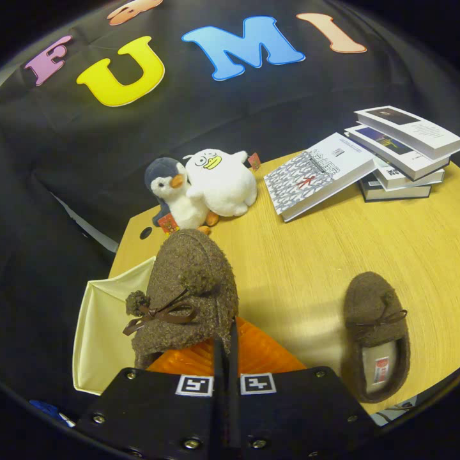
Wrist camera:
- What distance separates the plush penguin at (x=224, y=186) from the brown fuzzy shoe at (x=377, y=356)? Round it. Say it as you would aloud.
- nineteen inches
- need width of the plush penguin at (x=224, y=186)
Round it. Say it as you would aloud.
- six inches
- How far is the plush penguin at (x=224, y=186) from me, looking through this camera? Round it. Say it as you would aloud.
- eighteen inches
